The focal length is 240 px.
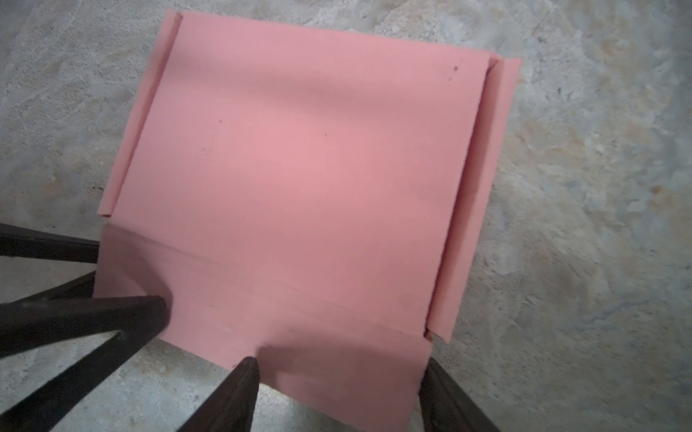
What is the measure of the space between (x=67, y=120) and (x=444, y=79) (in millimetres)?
260

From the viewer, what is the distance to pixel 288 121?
0.104m

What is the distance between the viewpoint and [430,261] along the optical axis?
0.088 meters

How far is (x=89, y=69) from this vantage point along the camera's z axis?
190 mm

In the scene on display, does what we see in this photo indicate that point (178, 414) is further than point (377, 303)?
Yes

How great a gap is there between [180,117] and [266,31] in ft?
0.179

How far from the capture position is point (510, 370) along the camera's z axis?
0.373 ft

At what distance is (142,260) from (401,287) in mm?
112

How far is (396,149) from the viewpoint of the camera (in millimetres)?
95

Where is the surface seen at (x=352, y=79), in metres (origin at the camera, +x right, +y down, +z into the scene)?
(0.008, -0.061, 0.102)

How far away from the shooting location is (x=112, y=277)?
112mm

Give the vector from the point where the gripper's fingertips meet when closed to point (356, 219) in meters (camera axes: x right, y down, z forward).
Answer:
(0.010, -0.055, 0.000)

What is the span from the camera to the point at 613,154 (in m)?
0.126

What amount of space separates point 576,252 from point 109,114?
304 millimetres

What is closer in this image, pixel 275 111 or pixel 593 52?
pixel 275 111

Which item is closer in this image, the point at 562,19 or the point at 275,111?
the point at 275,111

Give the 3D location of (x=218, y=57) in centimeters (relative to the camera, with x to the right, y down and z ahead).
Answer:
(-5.4, -7.8, 11.5)

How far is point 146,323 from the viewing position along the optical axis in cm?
9.8

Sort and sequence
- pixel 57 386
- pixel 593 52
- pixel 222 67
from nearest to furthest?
pixel 57 386 → pixel 222 67 → pixel 593 52

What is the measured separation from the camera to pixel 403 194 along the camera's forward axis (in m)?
0.093

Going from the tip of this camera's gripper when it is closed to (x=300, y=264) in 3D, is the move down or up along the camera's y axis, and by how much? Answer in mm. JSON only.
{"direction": "up", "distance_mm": 39}

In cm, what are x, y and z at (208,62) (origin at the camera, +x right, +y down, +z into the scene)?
(-5.9, -7.6, 11.5)

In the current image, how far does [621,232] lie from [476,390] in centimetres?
10.1

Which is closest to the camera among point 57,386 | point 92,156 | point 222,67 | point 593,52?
point 57,386

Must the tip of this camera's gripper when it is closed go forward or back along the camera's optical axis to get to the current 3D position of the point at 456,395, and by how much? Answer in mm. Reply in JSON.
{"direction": "back", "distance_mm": 23}

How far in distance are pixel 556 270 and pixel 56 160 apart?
32.3 centimetres

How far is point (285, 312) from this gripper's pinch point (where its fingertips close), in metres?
0.028
